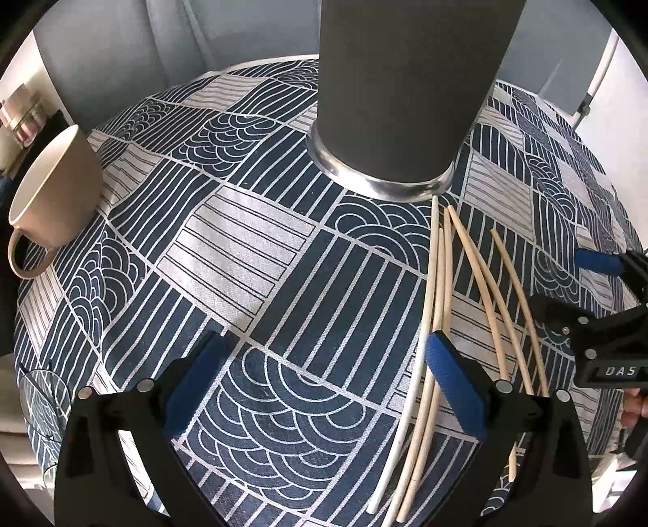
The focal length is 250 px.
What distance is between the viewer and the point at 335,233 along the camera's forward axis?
0.141m

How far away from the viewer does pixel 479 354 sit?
4.51 inches

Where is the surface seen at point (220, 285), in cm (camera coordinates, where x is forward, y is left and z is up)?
(12.6, 5.5, -1.1)

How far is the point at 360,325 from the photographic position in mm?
121

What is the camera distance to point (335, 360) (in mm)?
113

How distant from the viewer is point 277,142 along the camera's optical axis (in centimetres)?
17.2

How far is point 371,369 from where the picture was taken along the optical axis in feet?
0.367

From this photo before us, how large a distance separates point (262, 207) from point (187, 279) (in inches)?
2.45

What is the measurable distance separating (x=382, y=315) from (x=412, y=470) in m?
0.087

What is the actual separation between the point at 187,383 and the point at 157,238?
10.7 centimetres

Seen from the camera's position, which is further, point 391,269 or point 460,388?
point 391,269

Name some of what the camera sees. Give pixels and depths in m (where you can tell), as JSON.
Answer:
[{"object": "beige mug", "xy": [53, 191]}, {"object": "blue-and-white patterned tablecloth", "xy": [243, 251], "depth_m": 0.134}, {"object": "metal base ring", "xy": [378, 186]}]

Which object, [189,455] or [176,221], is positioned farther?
[176,221]

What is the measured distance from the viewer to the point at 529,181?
178 mm

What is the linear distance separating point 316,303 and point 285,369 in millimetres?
36

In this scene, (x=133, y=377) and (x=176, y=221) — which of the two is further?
(x=176, y=221)

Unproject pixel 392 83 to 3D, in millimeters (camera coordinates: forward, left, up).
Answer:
(89, -32, 83)

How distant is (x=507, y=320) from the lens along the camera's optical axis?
11.9 cm
